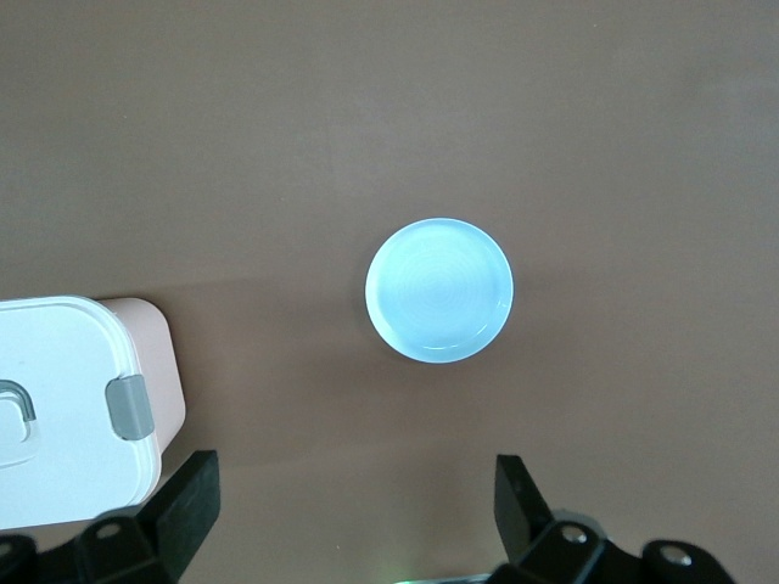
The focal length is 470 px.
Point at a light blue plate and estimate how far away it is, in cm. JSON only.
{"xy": [440, 286], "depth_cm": 59.7}
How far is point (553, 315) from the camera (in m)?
0.609
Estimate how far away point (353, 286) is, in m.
0.601
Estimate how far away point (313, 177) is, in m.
0.576
